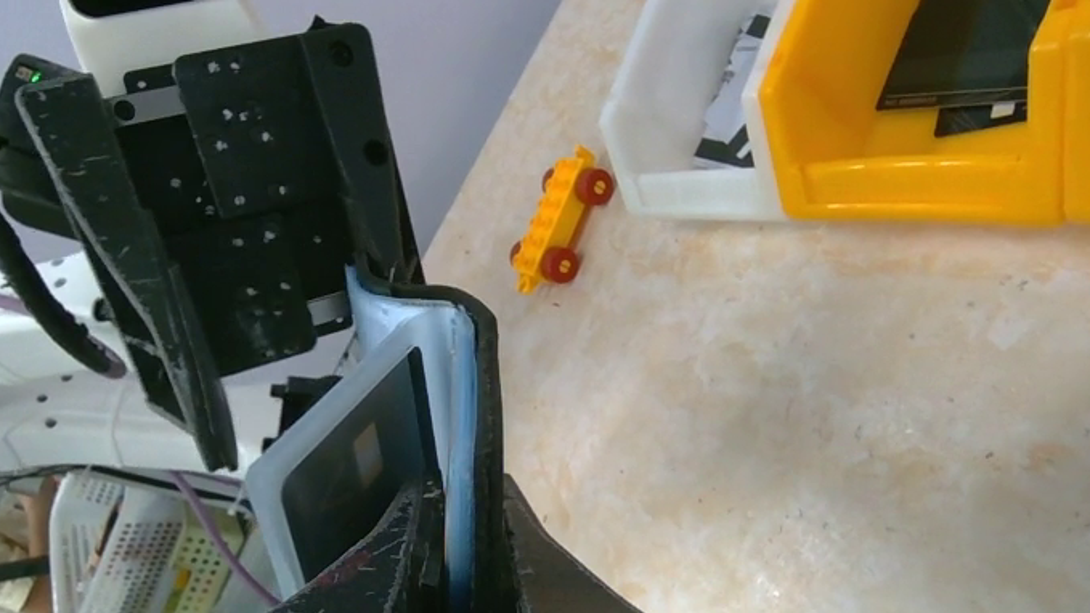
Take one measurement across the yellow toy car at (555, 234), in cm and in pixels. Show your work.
Real size ≈ 11.5 cm
Endpoints: (529, 293), (592, 154)
Size in the image = √((592 − 529)² + (293 − 154)²) = 153 px
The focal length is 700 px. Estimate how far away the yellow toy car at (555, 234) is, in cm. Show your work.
Distance from the camera = focal length × real size / size in the image = 700 × 11.5 / 153 = 52.6 cm
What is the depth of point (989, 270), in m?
0.30
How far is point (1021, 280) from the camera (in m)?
0.29
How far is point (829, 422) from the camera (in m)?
0.34
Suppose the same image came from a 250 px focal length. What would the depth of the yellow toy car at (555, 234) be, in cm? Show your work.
Distance from the camera = focal length × real size / size in the image = 250 × 11.5 / 153 = 18.8 cm
